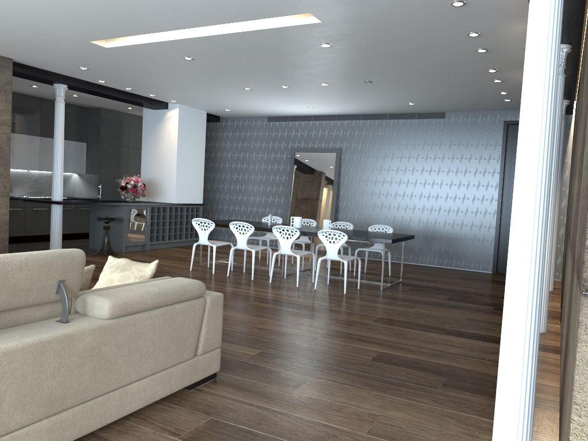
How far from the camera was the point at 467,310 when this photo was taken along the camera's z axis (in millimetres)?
6056

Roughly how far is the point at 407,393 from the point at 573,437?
5.54ft

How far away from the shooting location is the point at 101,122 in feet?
38.1

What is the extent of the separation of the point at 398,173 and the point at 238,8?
614 centimetres

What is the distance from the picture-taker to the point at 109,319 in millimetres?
2620

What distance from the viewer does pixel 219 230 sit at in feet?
40.5

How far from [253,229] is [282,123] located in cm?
477

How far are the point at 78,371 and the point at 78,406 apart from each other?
0.58ft

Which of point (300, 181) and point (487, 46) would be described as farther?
point (300, 181)

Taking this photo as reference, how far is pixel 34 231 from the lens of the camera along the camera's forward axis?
1032 centimetres

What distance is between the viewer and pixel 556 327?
5.49 m

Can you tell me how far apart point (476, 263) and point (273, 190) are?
465 cm

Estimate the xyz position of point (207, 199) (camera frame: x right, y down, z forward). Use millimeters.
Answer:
(-2136, -515, 12503)

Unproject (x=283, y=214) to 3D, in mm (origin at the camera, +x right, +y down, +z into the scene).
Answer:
(-240, -136, 11513)

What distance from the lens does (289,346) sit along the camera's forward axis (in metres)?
4.28

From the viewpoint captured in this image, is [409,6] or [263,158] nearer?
[409,6]

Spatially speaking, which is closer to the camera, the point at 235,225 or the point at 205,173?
the point at 235,225

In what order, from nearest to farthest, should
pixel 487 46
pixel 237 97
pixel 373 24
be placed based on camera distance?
pixel 373 24, pixel 487 46, pixel 237 97

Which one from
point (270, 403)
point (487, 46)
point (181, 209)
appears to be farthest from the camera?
point (181, 209)

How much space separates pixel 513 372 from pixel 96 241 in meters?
8.76

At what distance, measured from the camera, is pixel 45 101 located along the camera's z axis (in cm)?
1079

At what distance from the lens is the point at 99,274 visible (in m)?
7.17

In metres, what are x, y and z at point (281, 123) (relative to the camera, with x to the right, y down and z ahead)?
(-0.28, -2.19, 11.48)
